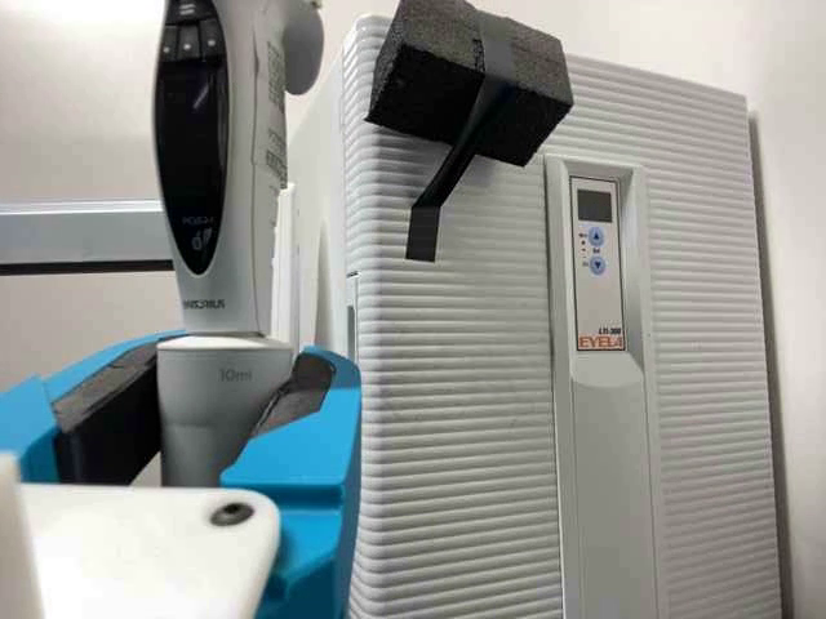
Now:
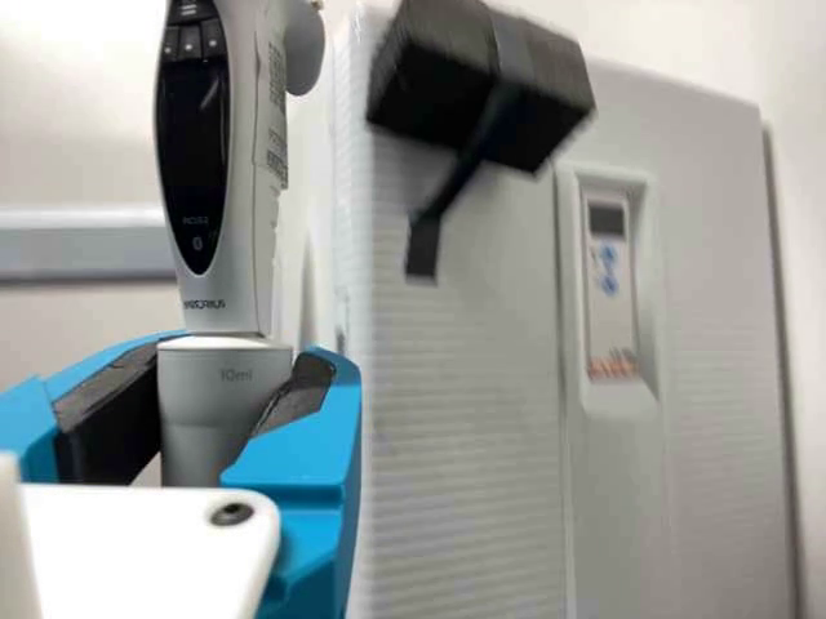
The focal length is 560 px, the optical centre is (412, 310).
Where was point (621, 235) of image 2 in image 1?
[608, 217]
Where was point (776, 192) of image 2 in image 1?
[759, 174]
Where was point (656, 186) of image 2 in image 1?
[642, 172]
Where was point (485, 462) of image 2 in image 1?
[483, 428]
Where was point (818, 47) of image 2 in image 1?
[798, 34]
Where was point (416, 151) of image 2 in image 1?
[414, 146]
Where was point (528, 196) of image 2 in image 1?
[519, 183]
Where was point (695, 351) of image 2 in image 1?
[679, 325]
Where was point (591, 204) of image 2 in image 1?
[579, 189]
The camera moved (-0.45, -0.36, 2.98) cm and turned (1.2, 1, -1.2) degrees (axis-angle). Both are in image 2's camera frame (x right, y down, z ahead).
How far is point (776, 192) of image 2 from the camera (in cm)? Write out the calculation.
Same point in image 1: (759, 174)
Lens distortion: small
Without the rotation = (759, 174) rotated by (-1.2, -1, 1.2) degrees = (747, 195)
Disparity in x = 747 - 776 = -29 px
Pixels from centre = 747 - 412 = 335 px
Depth = (focal length · move right - pixels from centre · move ahead) / disparity = (560 · (-0.45) - 335 · 2.98) / (-29) = (-252 - 998.3) / (-29) = -1250.3 / (-29) = 43.1 cm
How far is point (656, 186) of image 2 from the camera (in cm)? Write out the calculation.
Same point in image 1: (642, 172)
Lens distortion: small
Without the rotation = (642, 172) rotated by (-1.2, -1, 1.2) degrees = (632, 190)
Disparity in x = 632 - 656 = -24 px
Pixels from centre = 632 - 412 = 220 px
Depth = (focal length · move right - pixels from centre · move ahead) / disparity = (560 · (-0.45) - 220 · 2.98) / (-24) = (-252 - 655.6) / (-24) = -907.6 / (-24) = 37.8 cm
